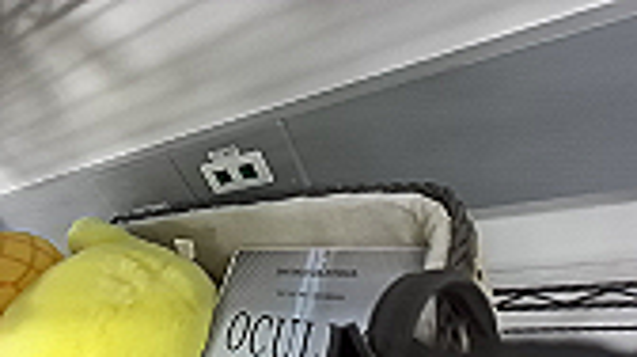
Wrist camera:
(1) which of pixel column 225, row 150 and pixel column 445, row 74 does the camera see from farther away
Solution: It's pixel column 225, row 150.
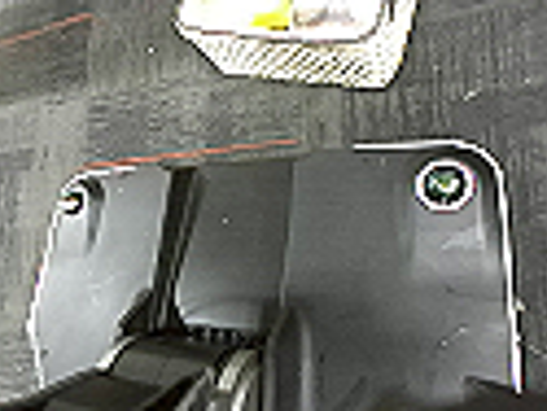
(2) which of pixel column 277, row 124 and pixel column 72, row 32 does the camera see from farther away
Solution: It's pixel column 72, row 32.
